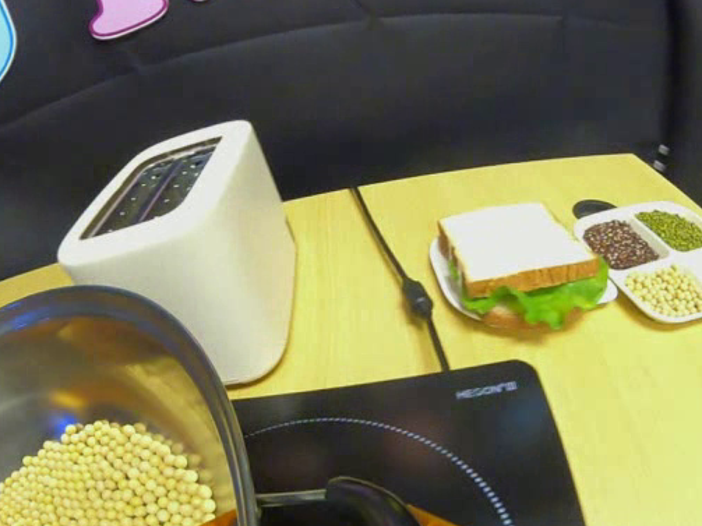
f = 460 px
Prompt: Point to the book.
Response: not visible

Prompt: Tell me the distance from the viewpoint to the induction cooktop near column 457, row 436. (Unit: m)
Response: 0.209

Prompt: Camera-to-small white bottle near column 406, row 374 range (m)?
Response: can't see any small white bottle

Prompt: Find the distance between point column 237, row 391 and point column 184, row 170. (Unit: m)
Response: 0.202

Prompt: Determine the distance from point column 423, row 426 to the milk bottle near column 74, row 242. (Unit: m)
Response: milk bottle not visible

Prompt: Give me the range from the camera to the white toaster near column 186, row 239. (Unit: m)
Response: 0.256

Prompt: Which has the larger depth value, point column 179, row 149 or point column 123, row 427?
Response: point column 179, row 149

